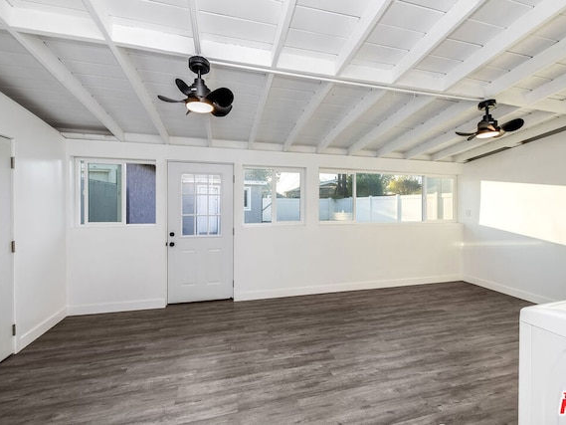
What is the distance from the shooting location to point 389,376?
7.14 ft

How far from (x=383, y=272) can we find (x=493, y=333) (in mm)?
1890

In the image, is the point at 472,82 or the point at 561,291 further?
the point at 561,291

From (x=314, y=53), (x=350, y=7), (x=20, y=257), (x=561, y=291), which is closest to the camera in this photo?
(x=350, y=7)

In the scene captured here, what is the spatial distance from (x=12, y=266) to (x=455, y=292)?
5816mm

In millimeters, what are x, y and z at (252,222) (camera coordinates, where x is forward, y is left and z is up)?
(4219, 488, -160)

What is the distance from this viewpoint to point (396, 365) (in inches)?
91.5

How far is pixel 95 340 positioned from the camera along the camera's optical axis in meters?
2.84

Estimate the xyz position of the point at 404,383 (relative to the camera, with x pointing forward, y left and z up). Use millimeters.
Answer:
(2088, -977, -1374)

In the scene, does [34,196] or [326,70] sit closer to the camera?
[326,70]

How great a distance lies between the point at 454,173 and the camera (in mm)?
5037

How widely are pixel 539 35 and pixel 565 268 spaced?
3250 mm

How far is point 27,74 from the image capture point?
2355 mm

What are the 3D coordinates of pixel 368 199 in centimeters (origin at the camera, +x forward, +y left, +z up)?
(473, -156, 23)

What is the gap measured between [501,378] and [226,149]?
3993 mm

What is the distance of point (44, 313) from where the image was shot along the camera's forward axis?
9.94 feet

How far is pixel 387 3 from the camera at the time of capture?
1.63 metres

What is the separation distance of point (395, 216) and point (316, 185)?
1.70 m

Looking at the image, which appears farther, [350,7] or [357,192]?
[357,192]

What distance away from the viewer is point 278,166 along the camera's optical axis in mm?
4229

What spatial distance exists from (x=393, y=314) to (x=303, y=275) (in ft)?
4.74

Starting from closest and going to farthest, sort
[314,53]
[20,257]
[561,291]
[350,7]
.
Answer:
[350,7]
[314,53]
[20,257]
[561,291]

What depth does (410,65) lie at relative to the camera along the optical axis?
2198mm
